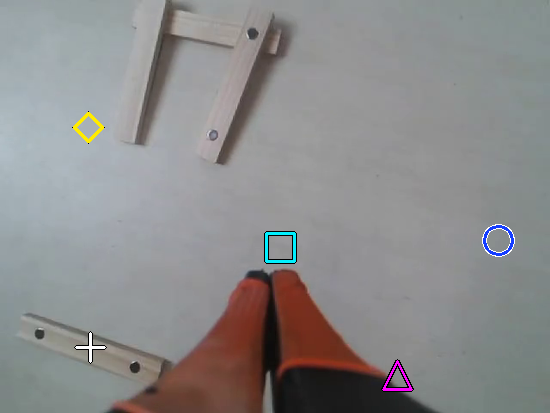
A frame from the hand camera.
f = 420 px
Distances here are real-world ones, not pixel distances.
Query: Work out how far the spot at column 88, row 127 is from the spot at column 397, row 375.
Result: The distance is about 27.2cm.
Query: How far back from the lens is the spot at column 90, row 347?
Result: 29.7cm, roughly.
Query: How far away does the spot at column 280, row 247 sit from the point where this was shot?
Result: The spot at column 280, row 247 sits about 28.6cm away.
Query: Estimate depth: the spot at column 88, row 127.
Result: 31.3cm, roughly.
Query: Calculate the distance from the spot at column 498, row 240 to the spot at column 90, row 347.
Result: My estimate is 28.0cm.
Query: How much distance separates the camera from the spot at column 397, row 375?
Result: About 26.9cm from the camera.
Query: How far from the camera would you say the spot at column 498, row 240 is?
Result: About 26.6cm from the camera.
